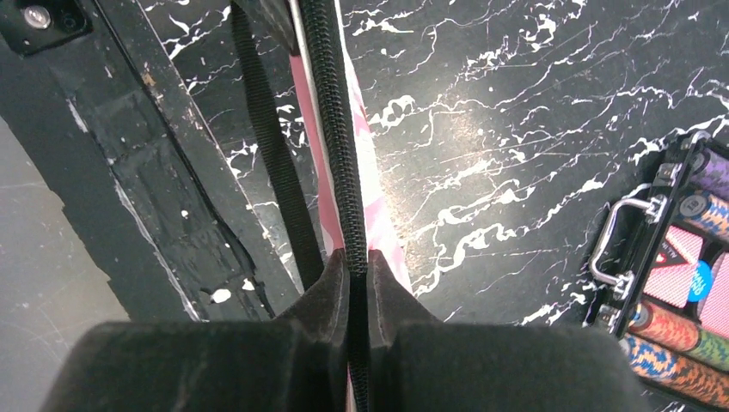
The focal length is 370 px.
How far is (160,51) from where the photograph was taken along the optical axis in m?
0.356

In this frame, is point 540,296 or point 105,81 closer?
point 105,81

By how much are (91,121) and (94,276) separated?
0.149m

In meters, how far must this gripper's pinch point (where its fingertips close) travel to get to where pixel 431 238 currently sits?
0.272

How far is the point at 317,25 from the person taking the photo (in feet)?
0.334

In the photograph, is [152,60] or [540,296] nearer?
[152,60]

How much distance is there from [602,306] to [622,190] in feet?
0.469

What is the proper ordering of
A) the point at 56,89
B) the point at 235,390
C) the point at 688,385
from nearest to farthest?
the point at 235,390
the point at 56,89
the point at 688,385

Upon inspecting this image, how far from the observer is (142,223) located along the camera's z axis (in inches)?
14.19

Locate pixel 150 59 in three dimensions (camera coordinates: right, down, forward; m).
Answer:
(-0.207, -0.146, 0.356)

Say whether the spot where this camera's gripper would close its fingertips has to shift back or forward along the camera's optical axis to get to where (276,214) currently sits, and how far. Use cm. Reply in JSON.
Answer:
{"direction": "forward", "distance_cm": 23.3}

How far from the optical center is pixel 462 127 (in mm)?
409

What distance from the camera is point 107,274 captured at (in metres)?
0.358

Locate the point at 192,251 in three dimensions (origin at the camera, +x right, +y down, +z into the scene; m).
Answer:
(-0.174, 0.042, 0.373)

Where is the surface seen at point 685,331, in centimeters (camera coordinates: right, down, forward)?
(36.5, 13.9, 41.8)

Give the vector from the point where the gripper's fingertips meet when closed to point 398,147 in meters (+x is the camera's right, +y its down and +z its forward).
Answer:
(0.037, -0.087, 0.249)

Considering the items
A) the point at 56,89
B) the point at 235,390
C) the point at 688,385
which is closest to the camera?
the point at 235,390

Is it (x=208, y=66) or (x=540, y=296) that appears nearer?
(x=208, y=66)

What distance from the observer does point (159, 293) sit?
1.203 ft

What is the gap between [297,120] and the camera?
37.9 cm

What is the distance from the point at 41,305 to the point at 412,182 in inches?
15.10

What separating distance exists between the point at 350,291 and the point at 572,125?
0.430 meters

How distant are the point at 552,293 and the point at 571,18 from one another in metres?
0.321

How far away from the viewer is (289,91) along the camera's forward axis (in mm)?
376

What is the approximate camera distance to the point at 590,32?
1.399ft

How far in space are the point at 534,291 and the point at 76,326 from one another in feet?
1.594

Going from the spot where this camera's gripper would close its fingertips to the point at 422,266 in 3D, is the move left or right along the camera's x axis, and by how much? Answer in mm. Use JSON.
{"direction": "right", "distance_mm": 65}
